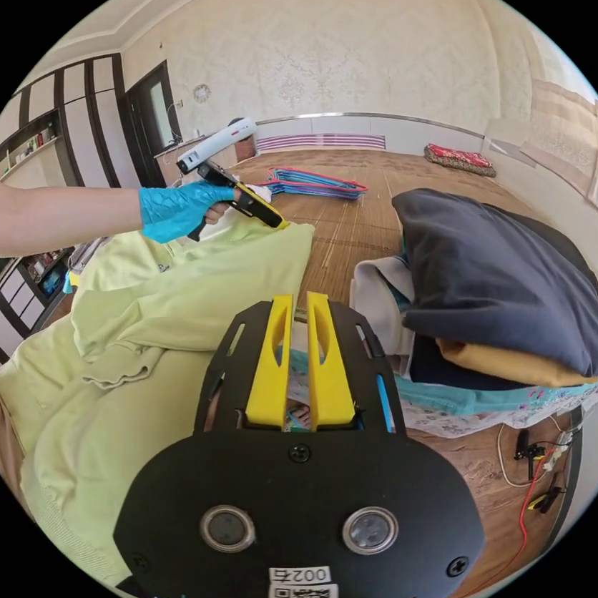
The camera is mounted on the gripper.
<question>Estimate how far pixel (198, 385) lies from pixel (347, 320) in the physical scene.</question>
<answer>19 centimeters</answer>
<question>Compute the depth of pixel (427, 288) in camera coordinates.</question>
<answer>16 centimeters</answer>
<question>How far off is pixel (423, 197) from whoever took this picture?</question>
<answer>28 centimeters</answer>
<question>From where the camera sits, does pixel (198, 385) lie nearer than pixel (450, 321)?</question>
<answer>no</answer>
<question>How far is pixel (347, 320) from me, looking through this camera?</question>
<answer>10 centimeters</answer>
